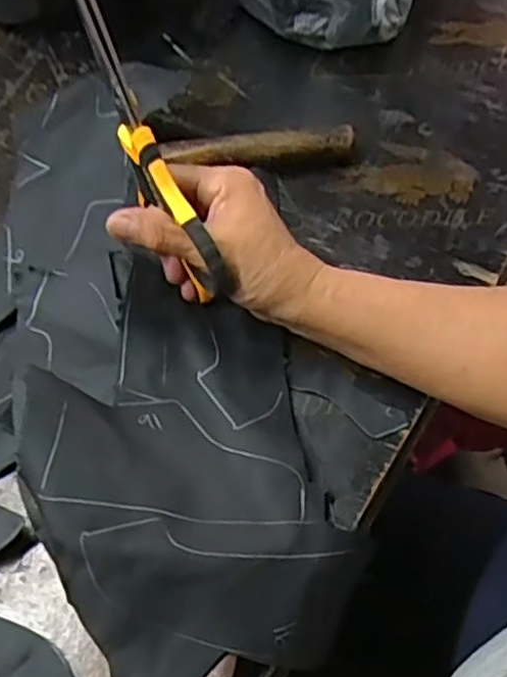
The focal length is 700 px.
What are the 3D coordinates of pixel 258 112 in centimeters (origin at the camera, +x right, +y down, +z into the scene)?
(0.5, -16.3, 59.6)

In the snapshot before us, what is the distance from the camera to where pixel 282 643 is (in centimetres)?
35.4

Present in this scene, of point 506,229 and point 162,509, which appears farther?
point 506,229

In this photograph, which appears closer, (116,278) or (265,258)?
(265,258)

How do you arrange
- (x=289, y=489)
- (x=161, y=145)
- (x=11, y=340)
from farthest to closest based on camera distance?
(x=161, y=145) > (x=11, y=340) > (x=289, y=489)

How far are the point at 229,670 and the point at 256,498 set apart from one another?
0.10 meters

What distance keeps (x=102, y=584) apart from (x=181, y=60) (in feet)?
1.45

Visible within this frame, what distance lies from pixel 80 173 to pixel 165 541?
0.29 m

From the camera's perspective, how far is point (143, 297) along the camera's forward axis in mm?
465

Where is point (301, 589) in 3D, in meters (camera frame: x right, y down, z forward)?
(0.026, 0.140, 0.366)

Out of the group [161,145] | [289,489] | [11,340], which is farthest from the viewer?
[161,145]

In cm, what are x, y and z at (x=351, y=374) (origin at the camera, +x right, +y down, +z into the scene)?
(6.2, 2.7, 45.1)

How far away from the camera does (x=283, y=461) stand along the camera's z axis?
40.6 centimetres

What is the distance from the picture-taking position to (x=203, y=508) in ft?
1.24

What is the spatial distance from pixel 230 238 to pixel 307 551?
7.24 inches

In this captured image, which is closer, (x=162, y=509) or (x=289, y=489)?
(x=162, y=509)

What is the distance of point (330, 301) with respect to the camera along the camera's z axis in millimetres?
423

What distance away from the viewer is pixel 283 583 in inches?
14.26

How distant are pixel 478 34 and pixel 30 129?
352 mm

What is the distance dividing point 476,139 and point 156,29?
10.35 inches

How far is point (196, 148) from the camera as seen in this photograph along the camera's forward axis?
0.54 meters

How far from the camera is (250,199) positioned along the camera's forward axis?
43.6cm

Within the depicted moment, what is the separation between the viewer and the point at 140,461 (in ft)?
1.26
